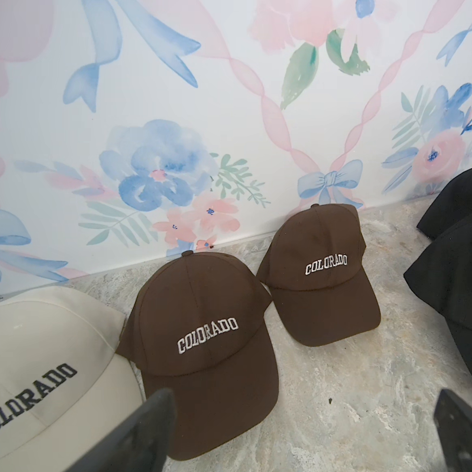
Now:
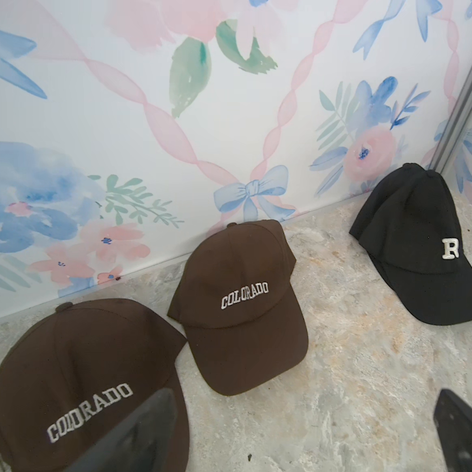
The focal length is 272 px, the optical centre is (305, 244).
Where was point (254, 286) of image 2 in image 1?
[337, 256]
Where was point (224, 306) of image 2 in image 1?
[308, 272]
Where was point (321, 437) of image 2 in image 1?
[395, 396]
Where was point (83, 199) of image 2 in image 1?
[202, 173]
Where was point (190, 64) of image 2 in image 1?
[302, 64]
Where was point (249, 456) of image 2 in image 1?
[330, 400]
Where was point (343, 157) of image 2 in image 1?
[413, 158]
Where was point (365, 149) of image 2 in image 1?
[434, 152]
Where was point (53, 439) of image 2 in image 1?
[180, 351]
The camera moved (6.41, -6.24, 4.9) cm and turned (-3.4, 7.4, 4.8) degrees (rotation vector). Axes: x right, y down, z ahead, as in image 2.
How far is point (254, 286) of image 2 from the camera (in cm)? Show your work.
In image 1: (337, 256)
Lens distortion: small
Corrected for the turn = (337, 256) rotated by (3.4, -7.4, -4.8) degrees = (302, 239)
Shift in x = 302 - 254 = 48 px
Pixels from centre = 302 - 305 = -3 px
Depth = (focal length · move right - pixels from centre · move ahead) / shift = (272 · 6.41 - (-3) · 4.9) / 48 = (1743.52 - (-14.7)) / 48 = 1758.22 / 48 = 36.6 cm
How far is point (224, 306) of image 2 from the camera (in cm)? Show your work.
In image 1: (308, 272)
Lens distortion: small
Corrected for the turn = (308, 272) rotated by (3.4, -7.4, -4.8) degrees = (274, 257)
Shift in x = 274 - 224 = 50 px
Pixels from centre = 274 - 305 = -31 px
Depth = (focal length · move right - pixels from centre · move ahead) / shift = (272 · 6.41 - (-31) · 4.9) / 50 = (1743.52 - (-151.9)) / 50 = 1895.42 / 50 = 37.9 cm
